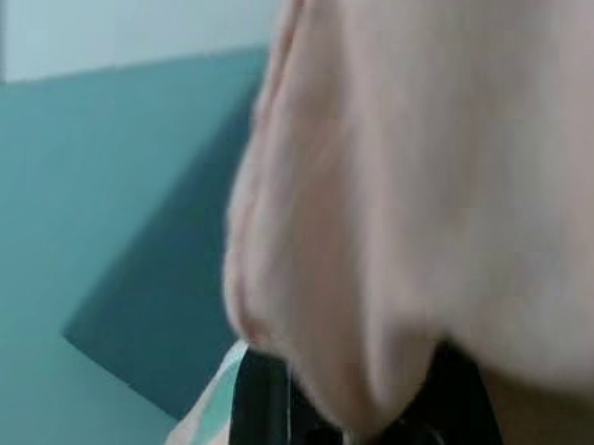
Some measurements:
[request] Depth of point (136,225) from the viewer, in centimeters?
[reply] Estimated at 87.8 cm.
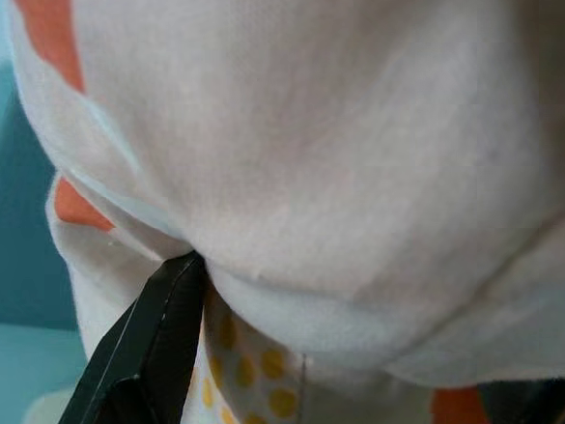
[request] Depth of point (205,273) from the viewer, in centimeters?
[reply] Estimated at 9.8 cm.
